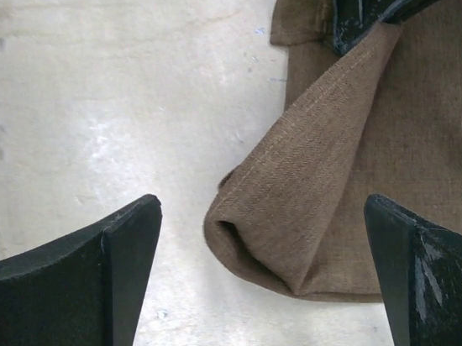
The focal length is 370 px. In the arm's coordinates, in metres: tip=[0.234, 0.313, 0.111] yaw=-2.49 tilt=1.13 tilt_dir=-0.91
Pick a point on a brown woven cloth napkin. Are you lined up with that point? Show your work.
Brown woven cloth napkin: pixel (391, 128)
Where the gripper would land if lowered vertically: (264, 206)
Error right in the picture ≈ 0.085 m
Error up in the picture ≈ 0.062 m
Picture right, in the arm's axes = (cos(yaw), sin(yaw)) = (cos(-2.49), sin(-2.49)) = (-0.795, -0.606)
Picture up, in the arm's axes = (-sin(yaw), cos(yaw)) = (0.606, -0.795)
Move = error right · picture right + error up · picture up = 0.085 · (-0.795, -0.606) + 0.062 · (0.606, -0.795) = (-0.030, -0.101) m
Goal = tip + move = (0.234, 0.313) + (-0.030, -0.101) = (0.204, 0.212) m
Length of the move = √((-0.030)² + (-0.101)²) = 0.105 m
Lined up (within 0.02 m)? 0.105 ≥ 0.02, so no
